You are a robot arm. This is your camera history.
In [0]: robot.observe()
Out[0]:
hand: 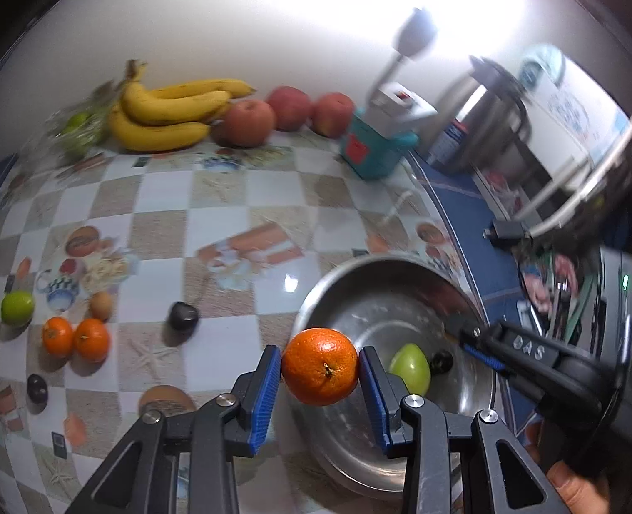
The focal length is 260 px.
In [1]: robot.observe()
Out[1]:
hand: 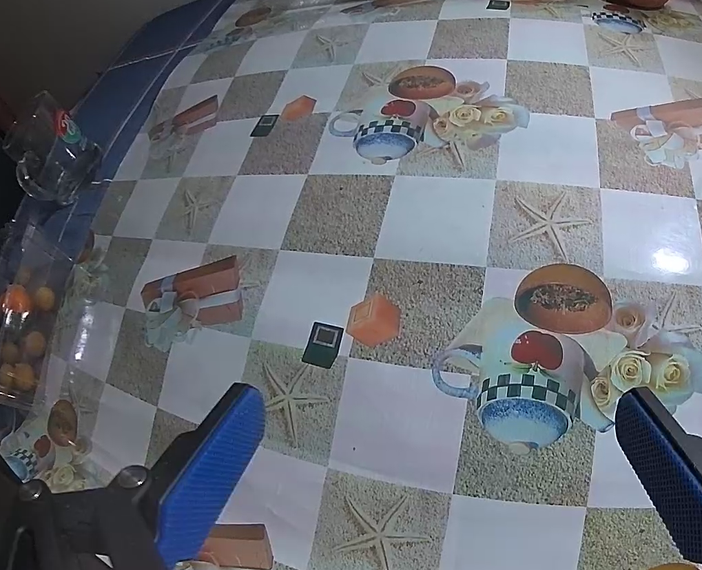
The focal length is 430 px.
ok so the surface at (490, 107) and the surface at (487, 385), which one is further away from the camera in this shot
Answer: the surface at (490, 107)
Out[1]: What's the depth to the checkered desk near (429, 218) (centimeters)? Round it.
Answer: 25 cm
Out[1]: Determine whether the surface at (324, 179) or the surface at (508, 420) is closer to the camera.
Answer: the surface at (508, 420)
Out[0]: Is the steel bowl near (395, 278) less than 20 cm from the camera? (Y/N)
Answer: N
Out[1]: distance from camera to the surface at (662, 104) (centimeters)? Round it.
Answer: 23 cm
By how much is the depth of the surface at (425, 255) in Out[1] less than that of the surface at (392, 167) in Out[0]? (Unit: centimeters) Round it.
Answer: 12 cm
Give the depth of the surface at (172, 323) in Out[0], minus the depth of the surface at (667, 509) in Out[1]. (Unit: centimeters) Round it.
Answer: 11 cm
